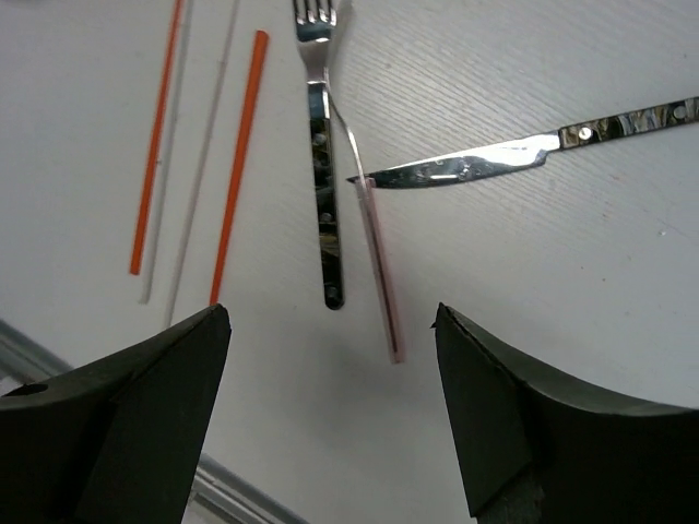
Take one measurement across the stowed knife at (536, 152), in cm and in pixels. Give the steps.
Physical size ≈ 1.7 cm
Edge pixels: (532, 135), (539, 165)
Size in the image = √((539 - 532)² + (165 - 135)²) = 31 px
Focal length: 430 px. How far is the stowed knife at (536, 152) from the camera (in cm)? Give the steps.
Distance from the camera = focal length × physical size / size in the image = 430 × 1.7 / 31 = 23.6 cm
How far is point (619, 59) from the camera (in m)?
0.227
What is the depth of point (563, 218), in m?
0.244
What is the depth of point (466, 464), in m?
0.110
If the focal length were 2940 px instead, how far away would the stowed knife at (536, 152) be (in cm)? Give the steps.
Distance from the camera = focal length × physical size / size in the image = 2940 × 1.7 / 31 = 161.2 cm
